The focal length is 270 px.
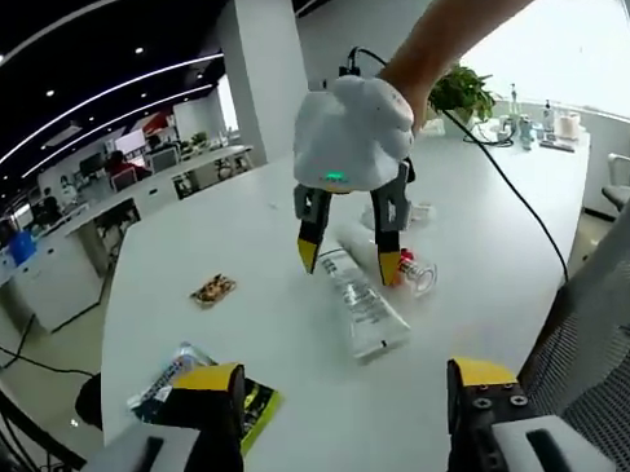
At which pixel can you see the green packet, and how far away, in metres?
(258, 410), 0.201 metres

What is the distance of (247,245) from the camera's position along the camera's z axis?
50.5 centimetres

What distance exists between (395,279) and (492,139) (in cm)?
94.8

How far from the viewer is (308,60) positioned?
10.917 feet

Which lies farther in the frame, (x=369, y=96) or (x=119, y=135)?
(x=119, y=135)

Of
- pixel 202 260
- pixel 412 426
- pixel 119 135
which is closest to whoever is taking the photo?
pixel 412 426

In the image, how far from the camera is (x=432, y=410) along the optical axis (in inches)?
6.51

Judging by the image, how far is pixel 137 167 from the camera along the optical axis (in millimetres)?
3345

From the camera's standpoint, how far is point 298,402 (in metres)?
0.204

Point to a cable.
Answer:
[518,194]

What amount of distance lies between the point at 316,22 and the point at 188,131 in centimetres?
341.3

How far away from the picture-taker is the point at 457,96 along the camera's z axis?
901mm

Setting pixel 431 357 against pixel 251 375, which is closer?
pixel 431 357

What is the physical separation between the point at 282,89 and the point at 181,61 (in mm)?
2761

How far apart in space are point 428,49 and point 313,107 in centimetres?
13.2

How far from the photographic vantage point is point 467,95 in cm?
89.4

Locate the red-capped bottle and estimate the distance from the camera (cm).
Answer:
(408, 277), 28.3 cm

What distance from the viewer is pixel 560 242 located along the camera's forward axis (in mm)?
279

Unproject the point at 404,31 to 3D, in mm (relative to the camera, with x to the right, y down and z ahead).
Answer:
(864, -2144, 2148)

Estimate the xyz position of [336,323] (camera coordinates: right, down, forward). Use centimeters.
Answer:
(2.2, 9.4, 28.0)

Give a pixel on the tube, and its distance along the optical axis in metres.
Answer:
[361, 305], 0.270 metres
